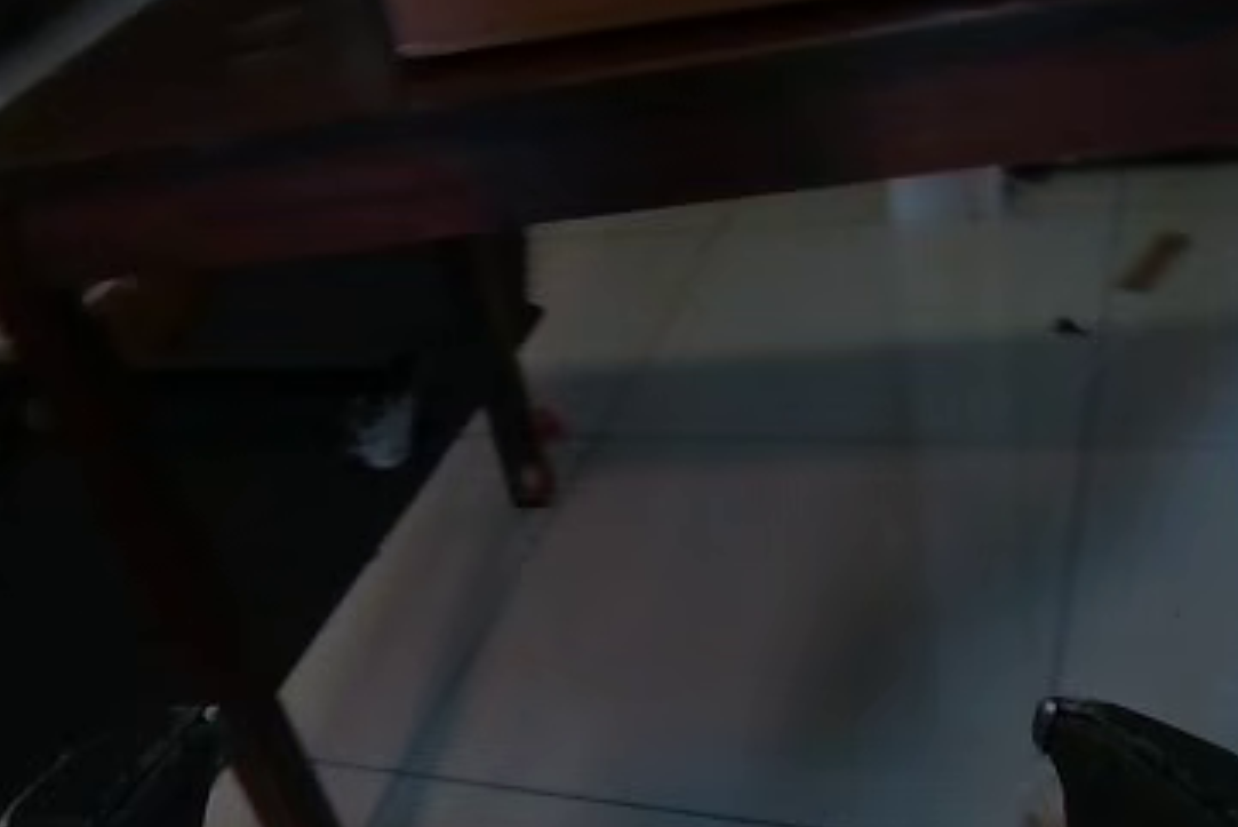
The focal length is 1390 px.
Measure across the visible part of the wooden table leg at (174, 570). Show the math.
Actual span ≈ 4.8 cm
Edge pixels: (137, 590), (210, 552)
Span in the image = √((210 − 137)² + (590 − 552)²) = 82 px
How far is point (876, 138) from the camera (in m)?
0.56
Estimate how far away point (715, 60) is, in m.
0.55
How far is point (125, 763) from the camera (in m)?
0.10
